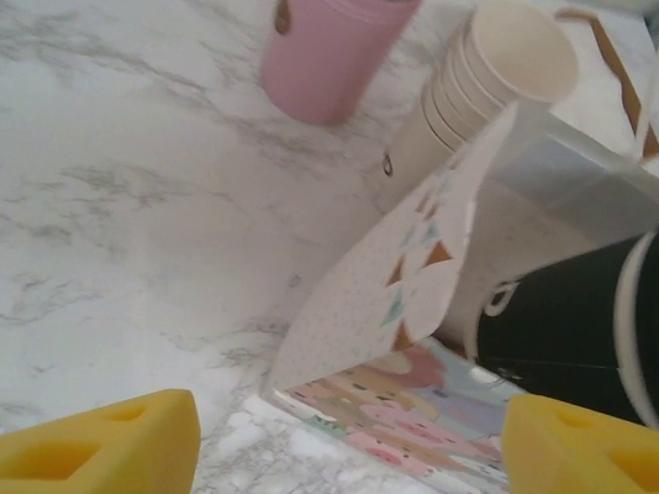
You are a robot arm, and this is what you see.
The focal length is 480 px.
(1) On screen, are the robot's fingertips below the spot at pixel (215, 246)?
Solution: Yes.
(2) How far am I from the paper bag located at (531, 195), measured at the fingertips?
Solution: Something like 192 millimetres.
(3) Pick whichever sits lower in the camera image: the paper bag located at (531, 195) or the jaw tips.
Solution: In the camera image, the jaw tips appear lower than the paper bag located at (531, 195).
